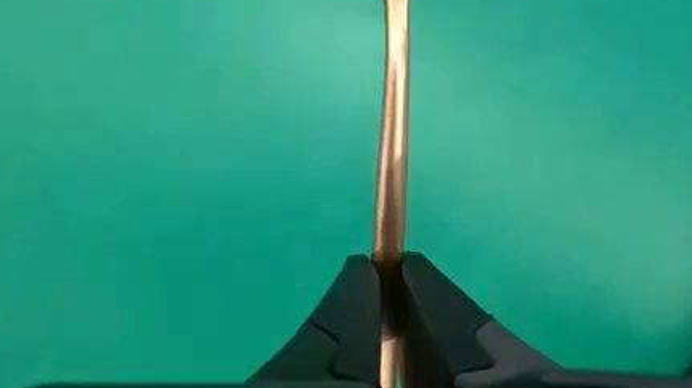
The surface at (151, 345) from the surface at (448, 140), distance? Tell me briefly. It's about 21.2 cm.
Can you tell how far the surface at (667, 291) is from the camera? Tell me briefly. Close to 30.0 cm.
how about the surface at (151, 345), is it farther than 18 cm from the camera Yes.
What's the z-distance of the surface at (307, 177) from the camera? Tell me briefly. 30.2 cm, roughly.
